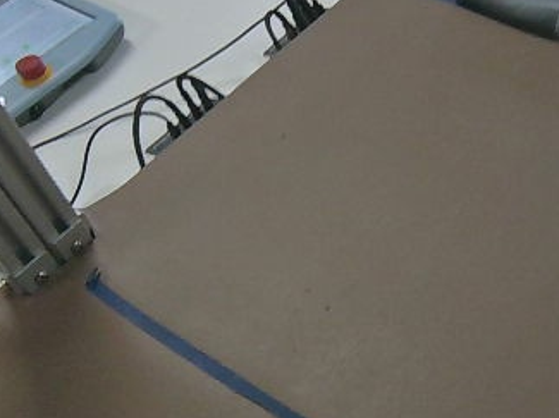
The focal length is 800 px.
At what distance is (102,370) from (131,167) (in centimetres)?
31.2

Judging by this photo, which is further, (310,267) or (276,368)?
(310,267)

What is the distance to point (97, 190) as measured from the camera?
0.79 metres

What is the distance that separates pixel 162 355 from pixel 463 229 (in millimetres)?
213

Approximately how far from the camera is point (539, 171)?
0.55m

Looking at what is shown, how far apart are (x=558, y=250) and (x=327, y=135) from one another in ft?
0.67

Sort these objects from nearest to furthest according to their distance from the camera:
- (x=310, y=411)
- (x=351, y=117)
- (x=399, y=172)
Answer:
(x=310, y=411) < (x=399, y=172) < (x=351, y=117)

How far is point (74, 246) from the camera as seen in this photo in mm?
593

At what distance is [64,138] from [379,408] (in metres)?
0.53

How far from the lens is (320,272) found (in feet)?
1.75

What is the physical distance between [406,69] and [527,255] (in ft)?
0.71

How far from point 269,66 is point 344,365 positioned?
30.9cm

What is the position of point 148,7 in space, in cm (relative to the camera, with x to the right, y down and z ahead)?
(-15.5, -24.2, 100.3)

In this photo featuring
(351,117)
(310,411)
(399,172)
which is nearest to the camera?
(310,411)

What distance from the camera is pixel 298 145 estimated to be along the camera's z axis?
62.1 centimetres

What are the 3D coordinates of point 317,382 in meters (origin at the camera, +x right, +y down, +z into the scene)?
(0.023, 0.104, 0.478)

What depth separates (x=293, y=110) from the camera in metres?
0.65

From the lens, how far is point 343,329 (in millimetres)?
499

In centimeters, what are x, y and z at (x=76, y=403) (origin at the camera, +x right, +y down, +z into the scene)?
(-12.6, 12.2, 51.2)

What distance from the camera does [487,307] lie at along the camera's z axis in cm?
48.2

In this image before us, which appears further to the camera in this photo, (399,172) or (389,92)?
(389,92)

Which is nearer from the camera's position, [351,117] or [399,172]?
[399,172]

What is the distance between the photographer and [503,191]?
21.33 inches
